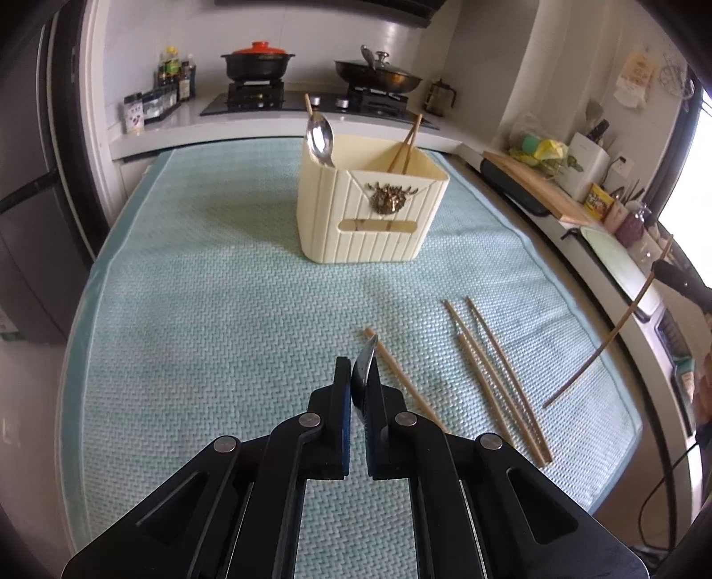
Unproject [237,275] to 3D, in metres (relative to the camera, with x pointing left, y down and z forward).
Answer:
(0.135, -0.023, 0.302)

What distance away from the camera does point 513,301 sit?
366 mm

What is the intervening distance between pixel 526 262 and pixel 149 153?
3.003 ft

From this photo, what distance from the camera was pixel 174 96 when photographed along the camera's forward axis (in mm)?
609

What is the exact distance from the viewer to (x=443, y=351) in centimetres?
28.4

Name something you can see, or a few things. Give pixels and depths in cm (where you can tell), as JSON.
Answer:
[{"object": "holder", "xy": [370, 222], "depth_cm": 30.5}, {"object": "held chopstick", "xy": [625, 316]}, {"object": "metal spoon", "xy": [366, 363], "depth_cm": 11.6}, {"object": "teal mat", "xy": [214, 320], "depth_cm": 25.6}]

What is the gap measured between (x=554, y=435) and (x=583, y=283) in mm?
422

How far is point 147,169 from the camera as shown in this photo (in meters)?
0.453

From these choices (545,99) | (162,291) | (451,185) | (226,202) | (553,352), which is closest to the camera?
(162,291)

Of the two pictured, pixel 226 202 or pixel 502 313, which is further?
pixel 226 202

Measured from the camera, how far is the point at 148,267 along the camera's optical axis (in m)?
0.277

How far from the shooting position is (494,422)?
0.235 meters

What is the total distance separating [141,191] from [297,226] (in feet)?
1.127

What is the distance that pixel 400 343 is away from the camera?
0.921 ft

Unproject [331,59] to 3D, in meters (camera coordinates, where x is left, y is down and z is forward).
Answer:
(0.095, -1.019, 0.864)

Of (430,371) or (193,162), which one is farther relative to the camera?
(193,162)

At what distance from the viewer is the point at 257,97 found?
2.197 ft

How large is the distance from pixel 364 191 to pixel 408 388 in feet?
0.655
